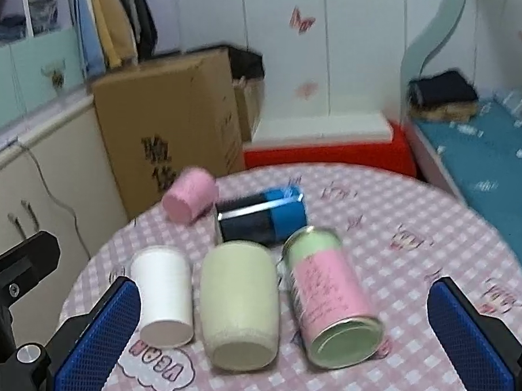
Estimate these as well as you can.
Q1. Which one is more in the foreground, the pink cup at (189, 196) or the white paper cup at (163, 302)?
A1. white paper cup

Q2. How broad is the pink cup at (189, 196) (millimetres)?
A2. 65

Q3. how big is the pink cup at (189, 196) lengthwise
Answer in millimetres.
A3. 94

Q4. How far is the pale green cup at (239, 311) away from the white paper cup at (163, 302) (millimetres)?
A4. 85

